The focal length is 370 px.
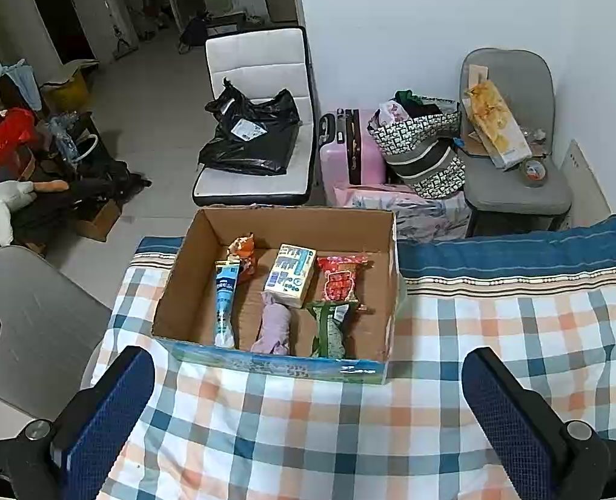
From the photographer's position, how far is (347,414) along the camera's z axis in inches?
19.54

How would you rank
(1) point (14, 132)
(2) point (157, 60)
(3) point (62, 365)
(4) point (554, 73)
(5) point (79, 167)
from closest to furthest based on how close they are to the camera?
1. (3) point (62, 365)
2. (4) point (554, 73)
3. (1) point (14, 132)
4. (5) point (79, 167)
5. (2) point (157, 60)

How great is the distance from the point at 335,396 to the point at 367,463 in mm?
113

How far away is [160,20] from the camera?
412.6 cm

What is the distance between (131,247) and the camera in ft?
5.80

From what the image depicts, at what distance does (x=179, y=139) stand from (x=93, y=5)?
9.473ft

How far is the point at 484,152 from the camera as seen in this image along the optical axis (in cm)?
122.2

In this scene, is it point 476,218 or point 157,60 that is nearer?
point 476,218

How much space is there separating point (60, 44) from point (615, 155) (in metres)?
5.13

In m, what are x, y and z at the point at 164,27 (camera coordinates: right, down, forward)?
(-1.964, -3.030, 4.178)

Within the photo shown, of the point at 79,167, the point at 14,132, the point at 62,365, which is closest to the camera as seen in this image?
the point at 62,365

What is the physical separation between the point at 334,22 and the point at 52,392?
146.9cm

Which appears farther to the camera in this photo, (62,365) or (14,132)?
(14,132)

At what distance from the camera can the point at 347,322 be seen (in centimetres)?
58.7

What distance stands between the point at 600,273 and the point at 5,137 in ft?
7.68

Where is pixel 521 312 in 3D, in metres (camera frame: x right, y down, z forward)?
(0.355, 0.105, 0.544)

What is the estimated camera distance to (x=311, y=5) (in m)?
1.10

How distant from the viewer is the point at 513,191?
3.653 ft

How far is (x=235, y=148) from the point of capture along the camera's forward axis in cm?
132.1

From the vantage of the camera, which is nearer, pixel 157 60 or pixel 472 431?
pixel 472 431

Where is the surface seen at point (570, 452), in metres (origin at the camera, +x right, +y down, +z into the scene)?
(0.058, 0.046, 0.059)

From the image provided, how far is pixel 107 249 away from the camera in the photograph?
1791 mm

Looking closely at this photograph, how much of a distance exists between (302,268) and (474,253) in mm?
313
